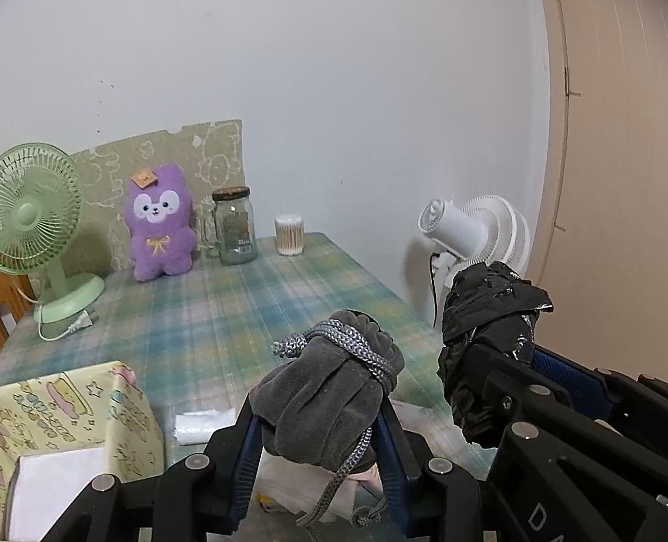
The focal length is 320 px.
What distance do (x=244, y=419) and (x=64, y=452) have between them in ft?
0.897

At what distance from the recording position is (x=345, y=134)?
710 mm

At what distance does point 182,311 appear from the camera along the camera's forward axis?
1.466 feet

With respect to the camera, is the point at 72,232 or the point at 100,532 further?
the point at 72,232

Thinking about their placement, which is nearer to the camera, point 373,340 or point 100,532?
point 100,532

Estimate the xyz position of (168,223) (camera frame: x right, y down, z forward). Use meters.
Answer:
(-0.302, -0.097, 0.536)

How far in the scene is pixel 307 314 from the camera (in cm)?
44.1

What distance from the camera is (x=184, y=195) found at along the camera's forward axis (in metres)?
0.566

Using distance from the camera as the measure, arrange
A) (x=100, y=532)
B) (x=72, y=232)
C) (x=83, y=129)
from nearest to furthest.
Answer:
1. (x=100, y=532)
2. (x=72, y=232)
3. (x=83, y=129)

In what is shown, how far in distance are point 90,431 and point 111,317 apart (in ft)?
0.948

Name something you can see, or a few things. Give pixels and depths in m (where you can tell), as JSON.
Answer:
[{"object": "white packet", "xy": [203, 422], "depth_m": 0.248}, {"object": "plaid tablecloth", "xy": [218, 309], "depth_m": 0.451}, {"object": "grey velvet drawstring pouch", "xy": [328, 383], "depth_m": 0.100}, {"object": "yellow cartoon-print fabric box", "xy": [46, 440]}, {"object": "black bag", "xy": [485, 330], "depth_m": 0.124}, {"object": "green desk fan", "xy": [30, 221]}]

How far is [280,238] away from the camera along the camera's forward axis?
2.072 feet

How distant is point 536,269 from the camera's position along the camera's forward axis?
1.101 meters

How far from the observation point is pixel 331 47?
0.607 meters

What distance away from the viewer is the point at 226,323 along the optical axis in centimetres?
42.0

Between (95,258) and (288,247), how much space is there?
0.437 m

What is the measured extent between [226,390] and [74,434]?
0.553 ft

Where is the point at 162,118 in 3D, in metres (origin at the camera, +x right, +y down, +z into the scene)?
(-0.335, -0.324, 0.533)
